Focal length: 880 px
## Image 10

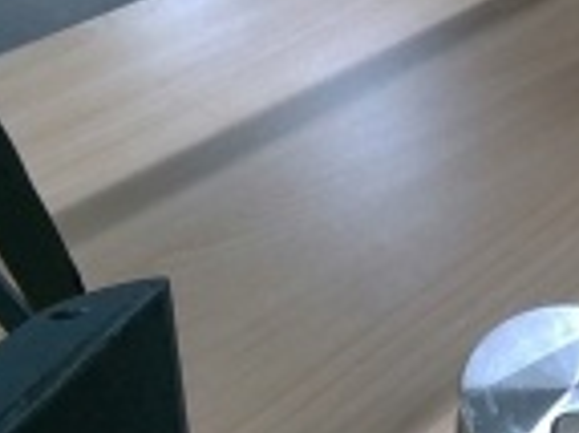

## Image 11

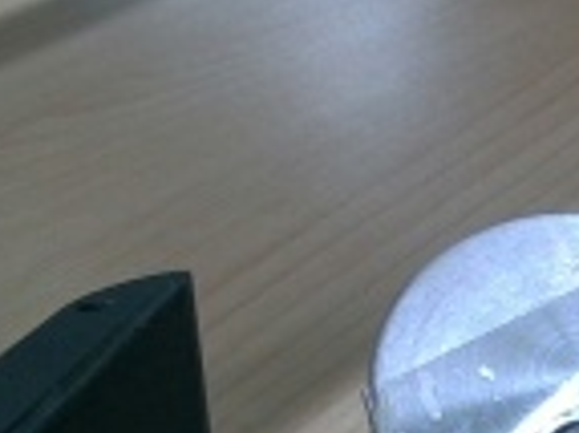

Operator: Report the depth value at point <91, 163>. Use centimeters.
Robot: From the viewpoint of this photo, point <91, 163> is 37.3 cm away.
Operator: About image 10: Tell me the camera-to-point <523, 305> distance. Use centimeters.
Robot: Seen from the camera, point <523, 305> lies at a depth of 45.0 cm.
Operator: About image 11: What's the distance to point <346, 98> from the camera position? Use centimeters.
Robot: From the lens, point <346, 98> is about 38.0 cm away.
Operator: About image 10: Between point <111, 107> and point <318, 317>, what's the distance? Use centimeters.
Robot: The straight-line distance between point <111, 107> and point <318, 317> is 28.0 cm.
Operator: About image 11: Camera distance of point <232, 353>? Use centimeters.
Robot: The camera is separated from point <232, 353> by 29.9 cm.
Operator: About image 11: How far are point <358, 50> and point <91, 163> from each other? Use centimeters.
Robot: Point <358, 50> and point <91, 163> sit about 12.3 cm from each other.
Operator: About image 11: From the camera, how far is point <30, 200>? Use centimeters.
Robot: Measured from the camera, point <30, 200> is 36.5 cm away.
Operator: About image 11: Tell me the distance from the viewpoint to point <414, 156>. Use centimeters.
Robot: Measured from the camera, point <414, 156> is 35.0 cm away.
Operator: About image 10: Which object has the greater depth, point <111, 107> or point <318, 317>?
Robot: Checking point <111, 107> against point <318, 317>, the farther from the camera turns out to be point <111, 107>.
